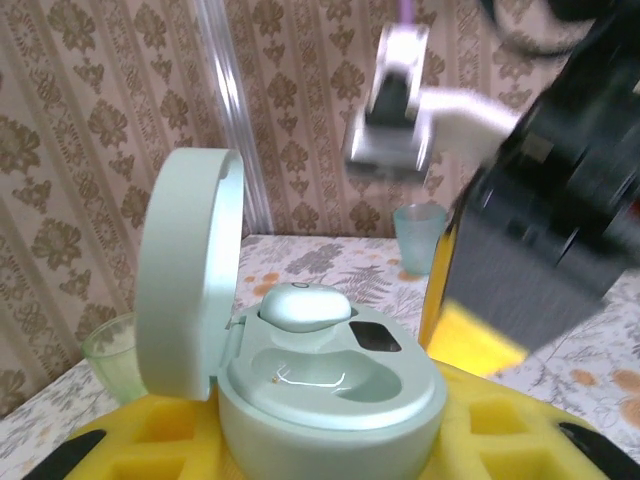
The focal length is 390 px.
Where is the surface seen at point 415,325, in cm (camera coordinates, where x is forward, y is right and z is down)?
(50.1, 11.9, 10.9)

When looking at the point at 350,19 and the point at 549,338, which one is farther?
the point at 350,19

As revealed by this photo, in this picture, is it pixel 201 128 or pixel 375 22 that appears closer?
pixel 375 22

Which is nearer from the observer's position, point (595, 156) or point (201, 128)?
point (595, 156)

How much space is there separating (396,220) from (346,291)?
133 mm

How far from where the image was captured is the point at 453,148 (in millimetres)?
173

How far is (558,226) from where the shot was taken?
142 mm

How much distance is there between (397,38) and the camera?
6.41 inches

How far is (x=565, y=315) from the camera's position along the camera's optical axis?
136 millimetres

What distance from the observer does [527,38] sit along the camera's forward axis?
585 millimetres

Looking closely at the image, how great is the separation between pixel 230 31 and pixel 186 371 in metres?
0.85

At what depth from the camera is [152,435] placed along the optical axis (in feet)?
0.21

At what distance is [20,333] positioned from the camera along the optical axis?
490 mm

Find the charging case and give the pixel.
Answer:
(330, 390)

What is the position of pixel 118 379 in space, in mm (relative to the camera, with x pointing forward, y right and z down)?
(400, -212, 144)

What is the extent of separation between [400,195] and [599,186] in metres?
0.66

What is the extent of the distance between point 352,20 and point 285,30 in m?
0.13

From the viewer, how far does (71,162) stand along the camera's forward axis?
543 millimetres
